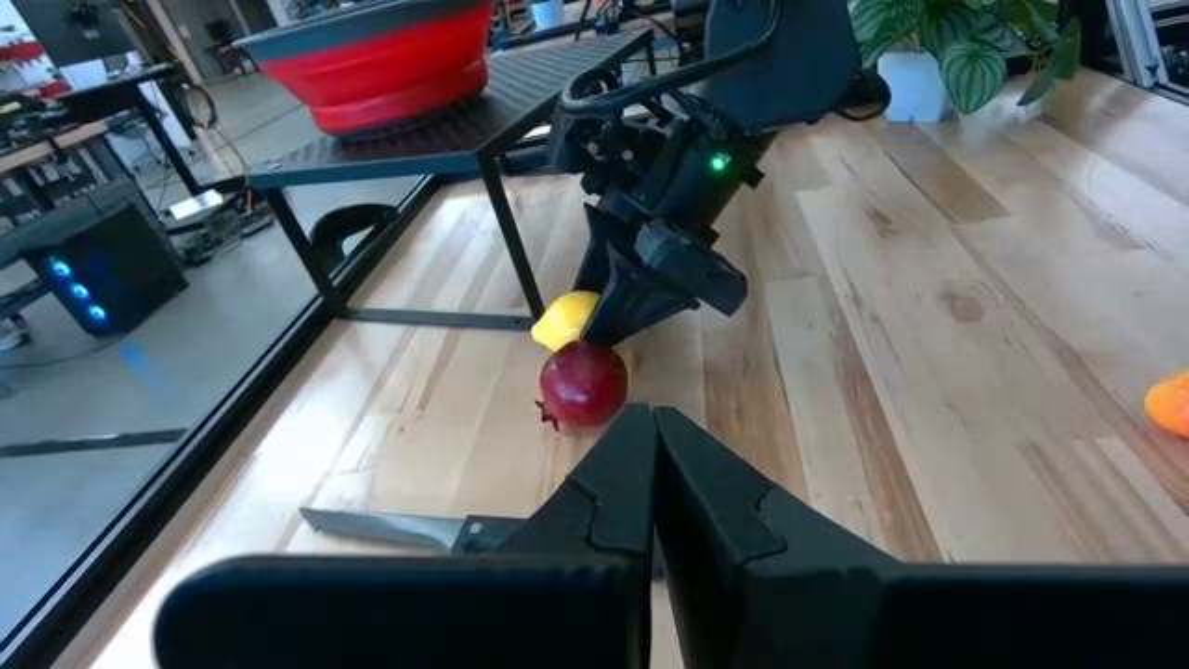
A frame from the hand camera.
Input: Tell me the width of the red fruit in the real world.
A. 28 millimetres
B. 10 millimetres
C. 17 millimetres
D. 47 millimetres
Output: D
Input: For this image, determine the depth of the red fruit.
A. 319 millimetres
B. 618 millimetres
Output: A
